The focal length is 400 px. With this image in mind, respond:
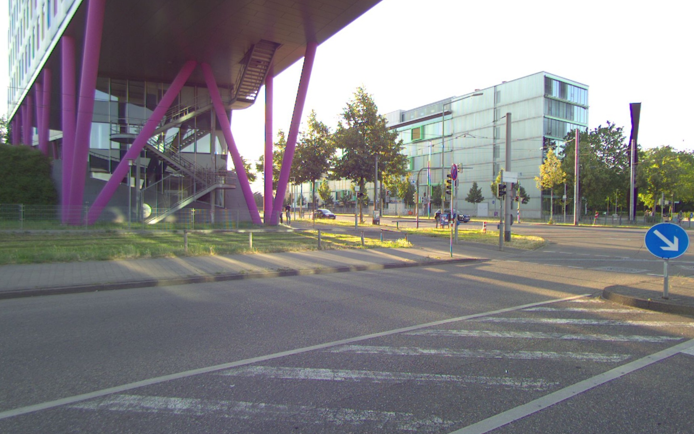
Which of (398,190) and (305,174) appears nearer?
(305,174)

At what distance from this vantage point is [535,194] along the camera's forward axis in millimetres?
75046

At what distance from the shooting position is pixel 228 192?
37478 millimetres

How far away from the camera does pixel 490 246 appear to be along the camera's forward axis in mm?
18072

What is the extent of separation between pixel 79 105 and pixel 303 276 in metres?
19.9

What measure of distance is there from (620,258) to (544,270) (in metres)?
5.03

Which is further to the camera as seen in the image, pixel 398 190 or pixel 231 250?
pixel 398 190

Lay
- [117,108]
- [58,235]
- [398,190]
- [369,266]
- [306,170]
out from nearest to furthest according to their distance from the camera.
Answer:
1. [369,266]
2. [58,235]
3. [117,108]
4. [306,170]
5. [398,190]

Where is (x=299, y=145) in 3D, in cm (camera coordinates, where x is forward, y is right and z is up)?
(4768, -572, 831)

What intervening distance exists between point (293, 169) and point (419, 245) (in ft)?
111

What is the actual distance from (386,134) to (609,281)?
1230 inches

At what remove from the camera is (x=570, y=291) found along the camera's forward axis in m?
7.87

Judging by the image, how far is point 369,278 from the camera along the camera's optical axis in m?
9.23

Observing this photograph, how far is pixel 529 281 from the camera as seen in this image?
29.4 feet

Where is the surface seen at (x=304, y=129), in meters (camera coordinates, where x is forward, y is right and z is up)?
(49.44, -5.30, 10.54)

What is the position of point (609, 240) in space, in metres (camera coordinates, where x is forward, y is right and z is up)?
(20.20, 13.17, -1.15)

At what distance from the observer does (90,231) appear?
1986cm

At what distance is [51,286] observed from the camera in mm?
7403

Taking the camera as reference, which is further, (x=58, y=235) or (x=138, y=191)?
(x=138, y=191)

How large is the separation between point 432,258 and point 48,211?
94.0ft

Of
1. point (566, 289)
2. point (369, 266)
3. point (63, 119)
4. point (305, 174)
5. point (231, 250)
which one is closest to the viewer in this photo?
point (566, 289)

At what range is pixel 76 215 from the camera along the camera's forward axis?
79.7ft

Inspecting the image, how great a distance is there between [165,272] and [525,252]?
13.3 m
